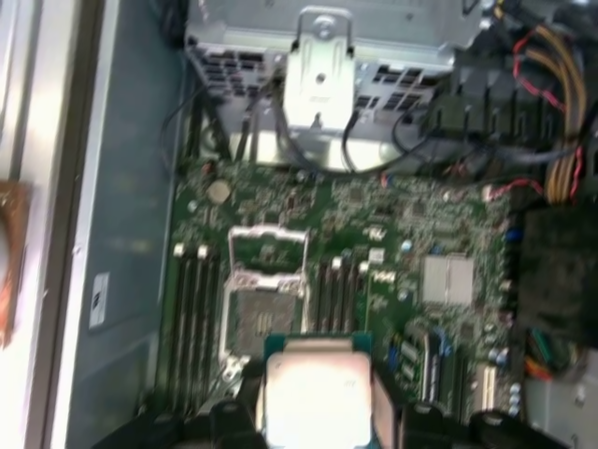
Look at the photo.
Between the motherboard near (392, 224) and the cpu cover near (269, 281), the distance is 0.121 m.
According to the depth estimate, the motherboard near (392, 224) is 0.336 m from the camera.
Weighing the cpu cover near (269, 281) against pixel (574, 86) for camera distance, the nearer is pixel (574, 86).
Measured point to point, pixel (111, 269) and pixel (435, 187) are 0.273 m apart.
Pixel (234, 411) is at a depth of 0.103 m.
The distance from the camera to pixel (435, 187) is 0.339 m.
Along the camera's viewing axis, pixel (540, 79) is 0.263 m out.
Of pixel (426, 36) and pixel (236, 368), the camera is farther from pixel (236, 368).
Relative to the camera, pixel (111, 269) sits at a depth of 0.231 m.
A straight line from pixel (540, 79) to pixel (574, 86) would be 0.022 m long.
